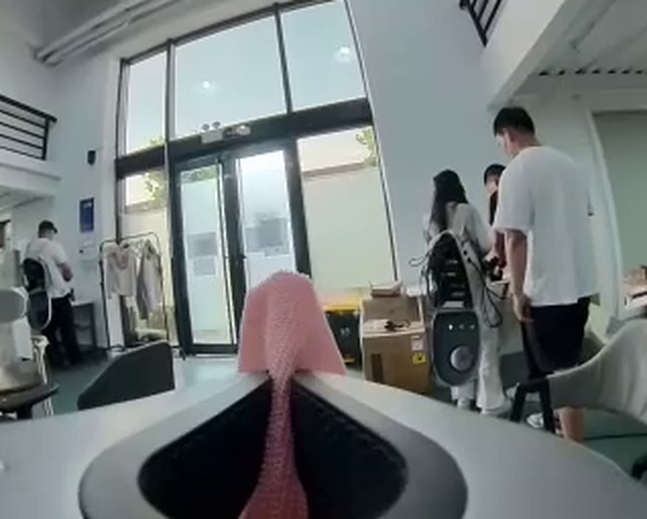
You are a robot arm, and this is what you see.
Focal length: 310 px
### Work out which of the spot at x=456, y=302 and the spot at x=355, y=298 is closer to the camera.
The spot at x=456, y=302 sits closer.

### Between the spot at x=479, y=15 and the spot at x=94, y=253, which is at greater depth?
The spot at x=94, y=253 is the more distant one.

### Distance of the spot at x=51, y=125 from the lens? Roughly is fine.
The depth is 3.4 metres.

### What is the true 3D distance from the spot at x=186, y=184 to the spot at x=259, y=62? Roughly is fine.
I'd say 1.7 metres.

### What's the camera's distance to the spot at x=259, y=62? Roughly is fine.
Its depth is about 3.2 metres.

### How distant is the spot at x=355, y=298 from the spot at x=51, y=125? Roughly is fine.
My estimate is 5.0 metres.

